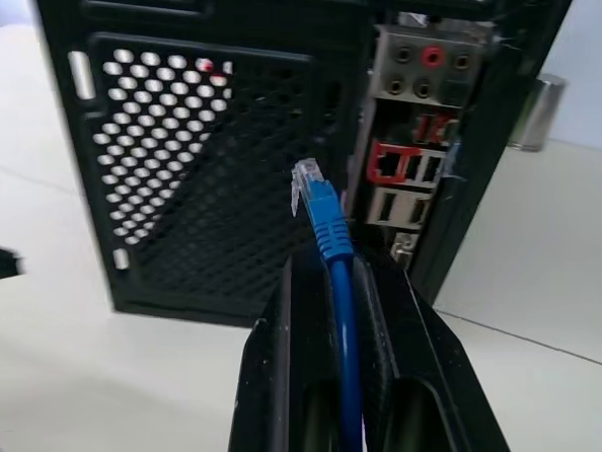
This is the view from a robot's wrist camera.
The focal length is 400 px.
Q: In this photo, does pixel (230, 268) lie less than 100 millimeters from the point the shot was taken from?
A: No.
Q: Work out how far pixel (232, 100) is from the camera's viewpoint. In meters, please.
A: 0.163 meters.
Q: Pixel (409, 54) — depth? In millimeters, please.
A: 151 millimeters.
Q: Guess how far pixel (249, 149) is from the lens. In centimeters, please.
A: 17.6 centimeters.
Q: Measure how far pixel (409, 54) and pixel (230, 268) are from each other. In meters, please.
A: 0.138 meters.
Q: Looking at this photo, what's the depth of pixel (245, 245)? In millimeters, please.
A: 211 millimeters.
